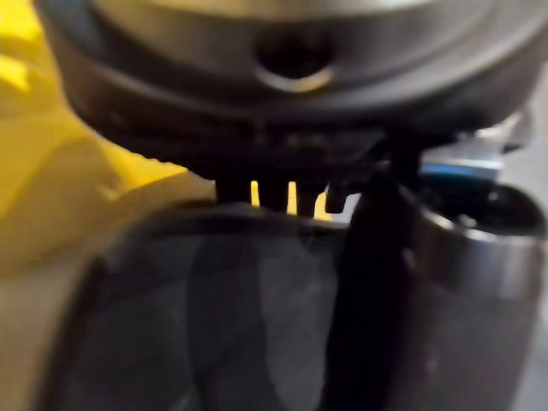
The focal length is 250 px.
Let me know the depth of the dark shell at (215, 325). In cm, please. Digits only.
8.1
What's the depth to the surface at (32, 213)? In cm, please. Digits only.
9.1
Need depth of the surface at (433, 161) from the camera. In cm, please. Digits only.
4.6
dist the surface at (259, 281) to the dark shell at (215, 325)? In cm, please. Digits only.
2.0
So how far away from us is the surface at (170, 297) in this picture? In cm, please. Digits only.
8.0
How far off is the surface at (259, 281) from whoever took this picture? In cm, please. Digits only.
9.3
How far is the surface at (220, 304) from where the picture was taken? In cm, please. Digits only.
8.4
